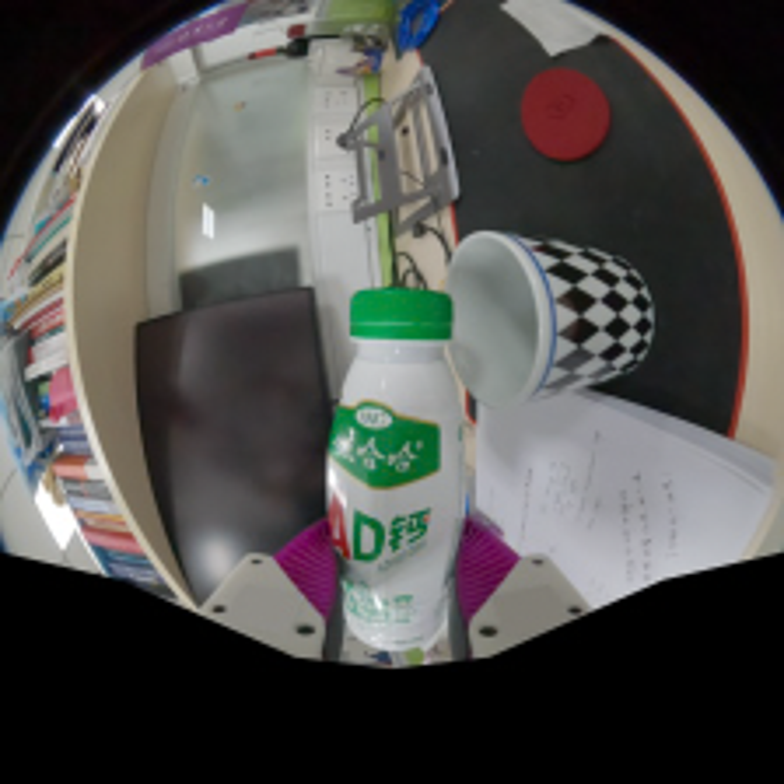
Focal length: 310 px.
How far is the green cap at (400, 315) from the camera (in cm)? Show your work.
True span ≈ 1.5 cm
Edges: (400, 288), (400, 337)
Span in pixels = 337 − 288 = 49 px
Depth = focal length × true span / span in pixels = 310 × 1.5 / 49 = 9.5 cm
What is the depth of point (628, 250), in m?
0.117
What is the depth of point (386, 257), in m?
0.502
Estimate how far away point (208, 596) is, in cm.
35.5
